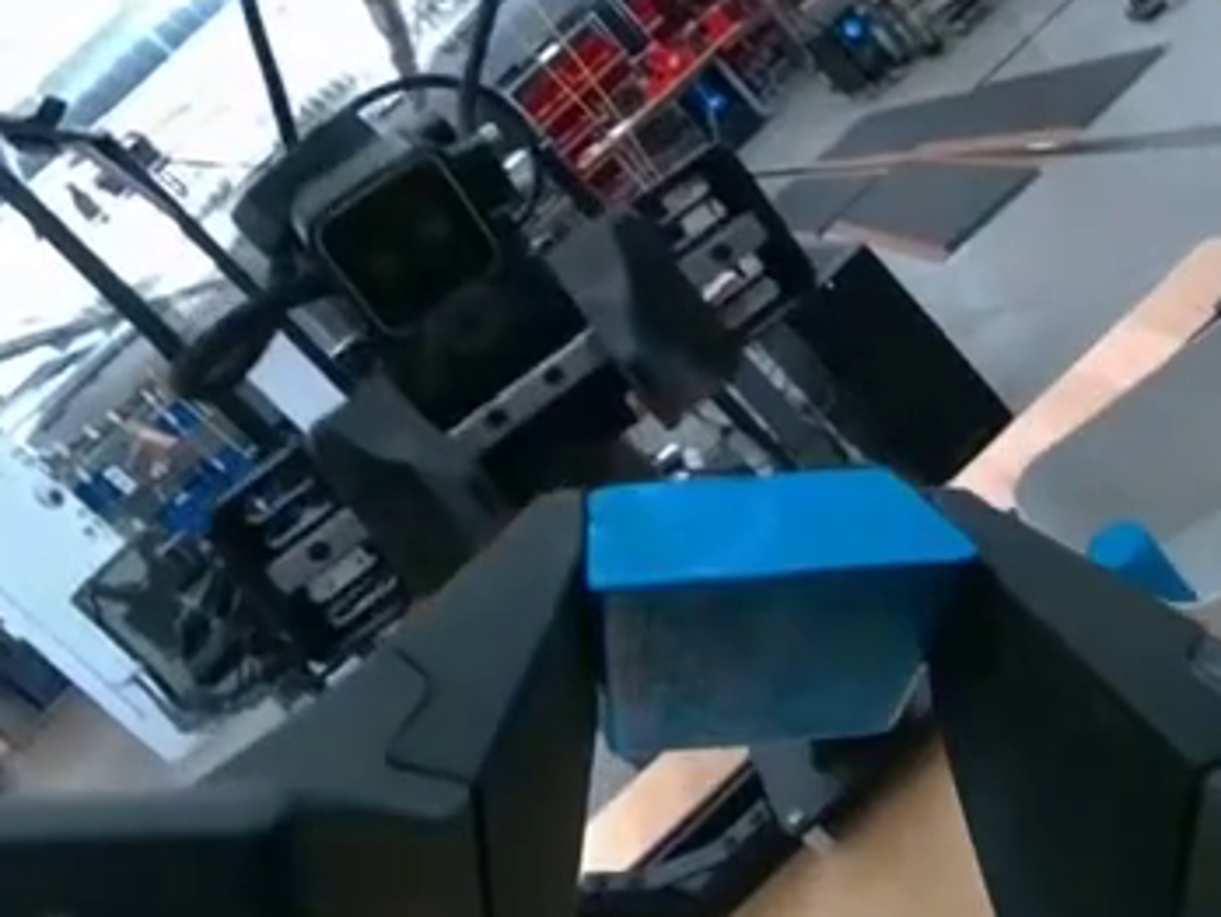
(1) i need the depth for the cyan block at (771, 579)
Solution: About 0.086 meters from the camera.
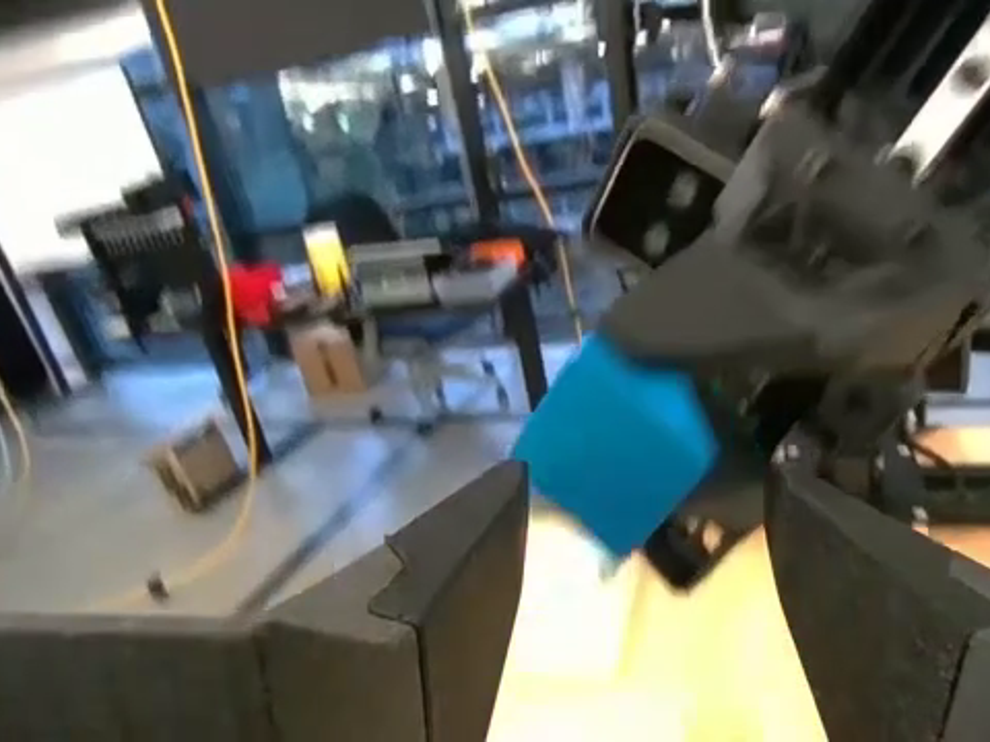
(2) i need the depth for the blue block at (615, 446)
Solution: About 0.115 meters from the camera.
